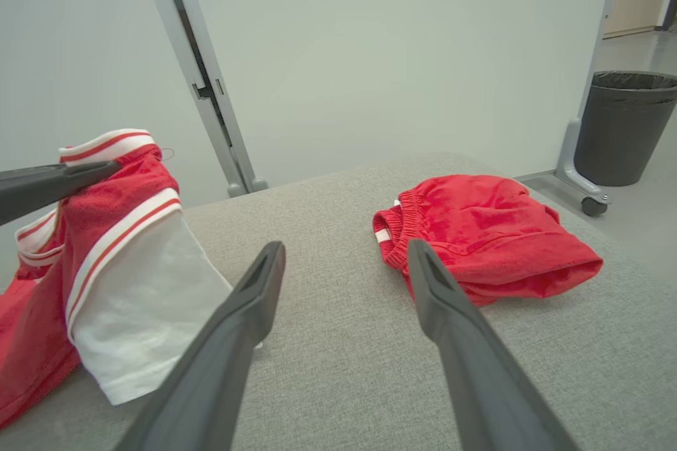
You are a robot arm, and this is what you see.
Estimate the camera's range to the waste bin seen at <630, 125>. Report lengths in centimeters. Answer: about 88.9 cm
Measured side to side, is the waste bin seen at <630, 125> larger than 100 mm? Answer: yes
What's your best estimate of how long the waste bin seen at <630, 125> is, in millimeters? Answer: about 374 mm
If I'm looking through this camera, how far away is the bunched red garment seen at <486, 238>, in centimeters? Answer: about 26.1 cm
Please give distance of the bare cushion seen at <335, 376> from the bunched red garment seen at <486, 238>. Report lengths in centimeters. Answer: about 16.7 cm
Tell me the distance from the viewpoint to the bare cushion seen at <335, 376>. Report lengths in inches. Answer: about 9.4 in
